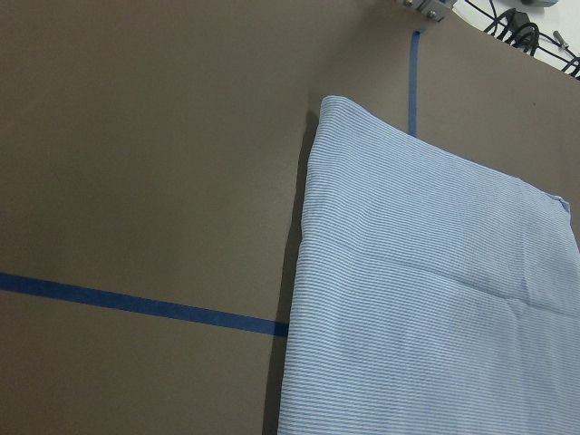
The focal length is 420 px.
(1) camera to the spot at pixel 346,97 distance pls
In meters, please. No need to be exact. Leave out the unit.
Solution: 0.40
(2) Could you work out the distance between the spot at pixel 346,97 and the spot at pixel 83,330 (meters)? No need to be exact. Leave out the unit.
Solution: 0.30
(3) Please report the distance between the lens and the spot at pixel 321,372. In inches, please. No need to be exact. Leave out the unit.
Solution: 12
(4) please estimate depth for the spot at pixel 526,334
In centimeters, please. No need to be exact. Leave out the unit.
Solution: 38
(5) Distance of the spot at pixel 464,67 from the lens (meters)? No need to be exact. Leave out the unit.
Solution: 0.48
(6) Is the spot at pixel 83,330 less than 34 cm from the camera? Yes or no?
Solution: Yes.
